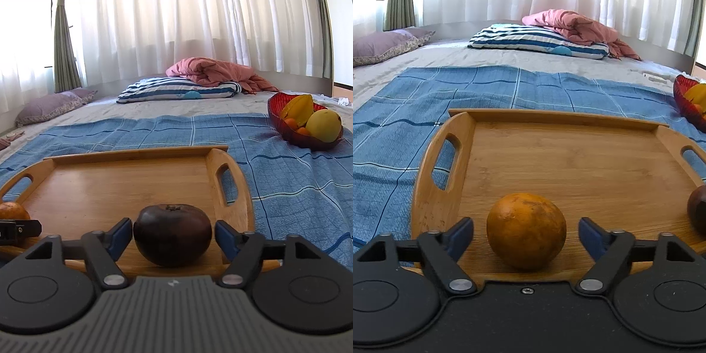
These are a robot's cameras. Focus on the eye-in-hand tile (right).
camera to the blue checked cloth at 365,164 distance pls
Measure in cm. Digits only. 22.3
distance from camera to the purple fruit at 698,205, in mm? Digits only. 168
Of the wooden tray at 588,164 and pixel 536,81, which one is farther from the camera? pixel 536,81
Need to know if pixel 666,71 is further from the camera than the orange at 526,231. Yes.
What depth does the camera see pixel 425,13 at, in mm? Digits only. 1143
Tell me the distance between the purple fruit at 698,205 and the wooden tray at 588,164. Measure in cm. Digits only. 13.6
